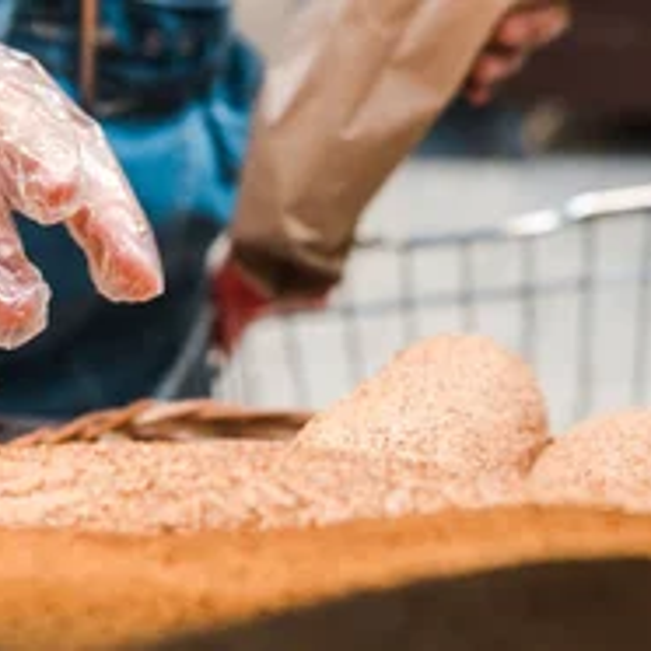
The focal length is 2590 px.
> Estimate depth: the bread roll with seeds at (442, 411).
101.5 cm
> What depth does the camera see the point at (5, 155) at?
100.0 cm
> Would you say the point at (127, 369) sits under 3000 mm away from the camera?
yes
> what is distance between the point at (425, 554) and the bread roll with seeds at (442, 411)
22.7 cm
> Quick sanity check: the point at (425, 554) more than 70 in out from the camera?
no
